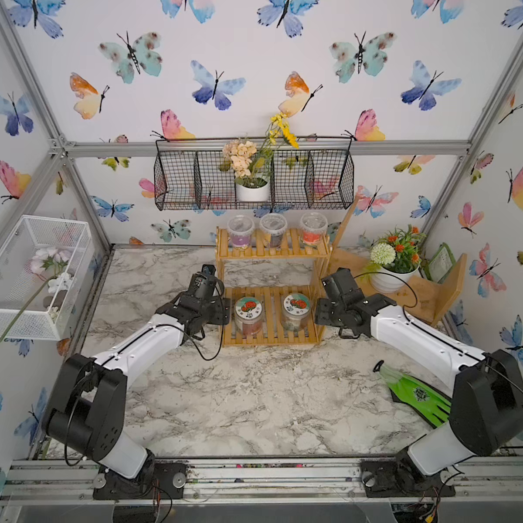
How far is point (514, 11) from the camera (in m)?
0.730
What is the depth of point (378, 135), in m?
0.952
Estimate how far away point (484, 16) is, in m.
0.739
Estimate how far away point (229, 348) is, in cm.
96.6
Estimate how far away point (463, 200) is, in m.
1.036
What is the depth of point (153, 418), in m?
0.849
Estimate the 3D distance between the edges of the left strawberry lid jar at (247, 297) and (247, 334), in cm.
11.0
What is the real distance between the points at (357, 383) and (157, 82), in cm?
95.6
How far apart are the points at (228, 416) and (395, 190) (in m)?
0.871
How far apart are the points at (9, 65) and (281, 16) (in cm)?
64.2
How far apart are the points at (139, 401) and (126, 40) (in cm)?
89.6
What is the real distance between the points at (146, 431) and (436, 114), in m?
1.136
